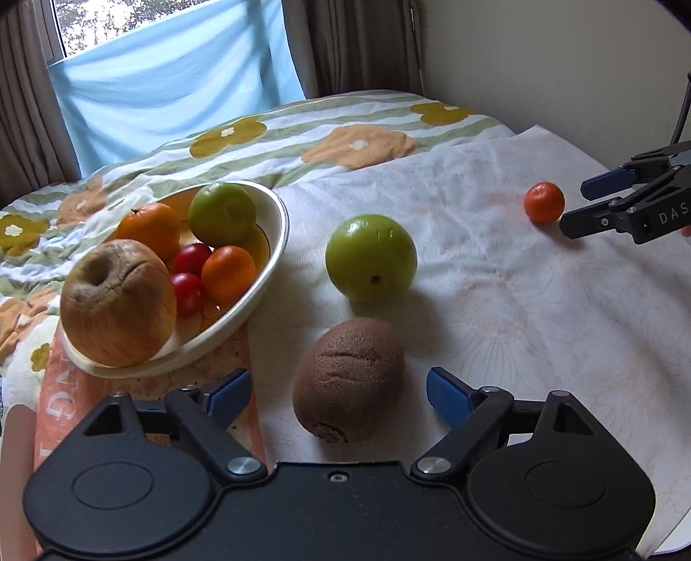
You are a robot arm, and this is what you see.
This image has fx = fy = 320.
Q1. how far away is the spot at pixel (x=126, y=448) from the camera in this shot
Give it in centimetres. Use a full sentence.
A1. The range from the camera to the spot at pixel (x=126, y=448) is 5.8cm.

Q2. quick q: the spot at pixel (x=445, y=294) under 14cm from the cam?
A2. nope

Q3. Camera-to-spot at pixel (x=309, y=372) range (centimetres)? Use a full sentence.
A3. From the look of it, the spot at pixel (x=309, y=372) is 12.8cm from the camera.

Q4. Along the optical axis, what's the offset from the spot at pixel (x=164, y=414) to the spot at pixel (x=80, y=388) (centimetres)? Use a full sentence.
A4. The depth of the spot at pixel (x=80, y=388) minus the depth of the spot at pixel (x=164, y=414) comes out to 9.1cm.

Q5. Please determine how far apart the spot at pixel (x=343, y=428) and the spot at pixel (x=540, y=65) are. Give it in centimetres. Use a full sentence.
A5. distance from the spot at pixel (x=343, y=428) to the spot at pixel (x=540, y=65) is roughly 110.8cm

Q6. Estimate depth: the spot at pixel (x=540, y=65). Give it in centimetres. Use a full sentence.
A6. The spot at pixel (x=540, y=65) sits 63.2cm from the camera.

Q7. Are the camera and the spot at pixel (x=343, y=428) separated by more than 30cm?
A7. nope

